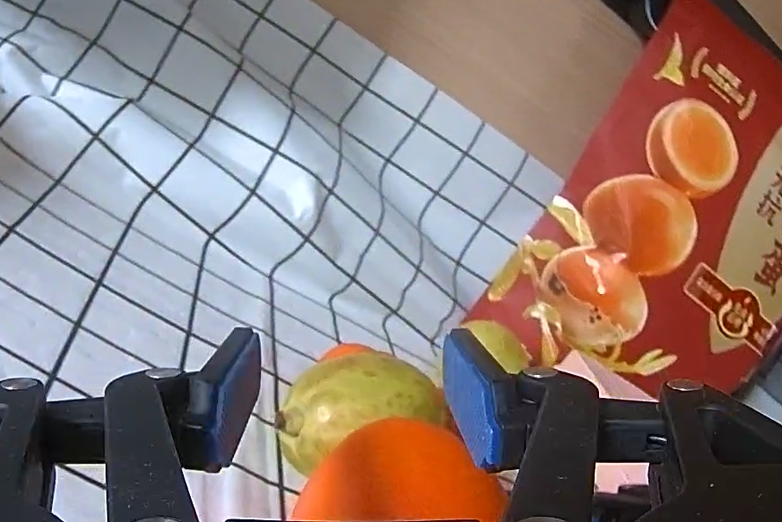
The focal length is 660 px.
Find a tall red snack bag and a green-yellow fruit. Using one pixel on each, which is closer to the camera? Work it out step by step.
Tall red snack bag: at (720, 188), depth ≈ 44.6 cm
Green-yellow fruit: at (348, 392), depth ≈ 23.8 cm
Compare the depths: 23.8 < 44.6
Closer: green-yellow fruit
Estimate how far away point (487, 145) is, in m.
0.519
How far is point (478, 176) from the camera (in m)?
0.524
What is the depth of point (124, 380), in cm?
9.5
